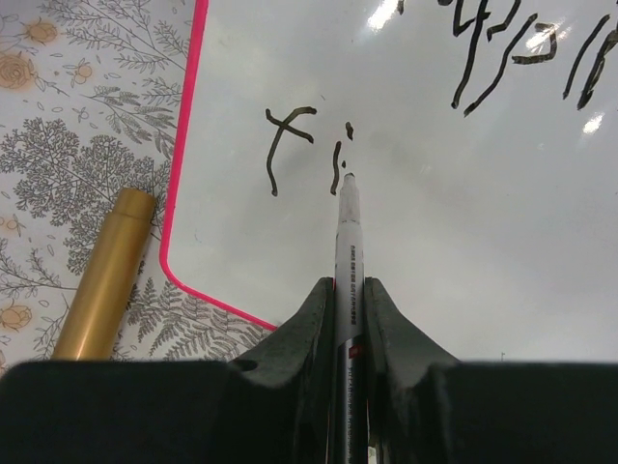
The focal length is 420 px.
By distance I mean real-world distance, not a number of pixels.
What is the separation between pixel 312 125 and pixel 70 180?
0.726 feet

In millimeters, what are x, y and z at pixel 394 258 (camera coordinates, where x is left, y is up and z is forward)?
(-51, -16, 242)

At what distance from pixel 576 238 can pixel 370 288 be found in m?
0.139

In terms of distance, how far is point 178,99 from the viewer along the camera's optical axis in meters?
0.350

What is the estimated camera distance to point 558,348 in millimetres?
242

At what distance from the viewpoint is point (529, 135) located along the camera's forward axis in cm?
18.1

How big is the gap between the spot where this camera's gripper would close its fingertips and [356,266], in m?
0.012

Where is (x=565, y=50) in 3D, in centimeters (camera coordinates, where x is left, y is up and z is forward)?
(-10.5, 7.4, 16.0)

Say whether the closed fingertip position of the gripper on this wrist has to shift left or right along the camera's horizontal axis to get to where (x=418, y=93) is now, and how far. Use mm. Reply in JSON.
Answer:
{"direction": "right", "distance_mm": 36}

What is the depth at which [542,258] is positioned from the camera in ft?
0.698

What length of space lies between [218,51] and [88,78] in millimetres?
197

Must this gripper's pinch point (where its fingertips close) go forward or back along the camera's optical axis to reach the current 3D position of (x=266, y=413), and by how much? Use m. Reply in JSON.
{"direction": "back", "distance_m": 0.102}

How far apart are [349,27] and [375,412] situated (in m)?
0.162

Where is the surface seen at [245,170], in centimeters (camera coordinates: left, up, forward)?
(3.5, 3.4, 23.9)

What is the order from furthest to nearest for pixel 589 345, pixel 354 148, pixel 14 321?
1. pixel 14 321
2. pixel 589 345
3. pixel 354 148

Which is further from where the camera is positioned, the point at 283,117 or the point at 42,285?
the point at 42,285

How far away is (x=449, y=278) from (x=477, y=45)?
0.127 meters

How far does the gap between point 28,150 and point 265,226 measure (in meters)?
0.211

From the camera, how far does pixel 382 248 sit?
0.241 metres

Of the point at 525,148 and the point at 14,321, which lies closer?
the point at 525,148

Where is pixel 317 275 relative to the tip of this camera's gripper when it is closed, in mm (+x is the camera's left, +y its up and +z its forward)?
(9, -7, 119)

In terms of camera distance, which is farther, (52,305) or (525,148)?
(52,305)

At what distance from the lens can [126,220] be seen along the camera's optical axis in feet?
1.005

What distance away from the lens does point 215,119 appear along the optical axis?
0.227m

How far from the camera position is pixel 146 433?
0.103 ft

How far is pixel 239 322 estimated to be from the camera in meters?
0.328

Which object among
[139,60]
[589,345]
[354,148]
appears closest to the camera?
[354,148]
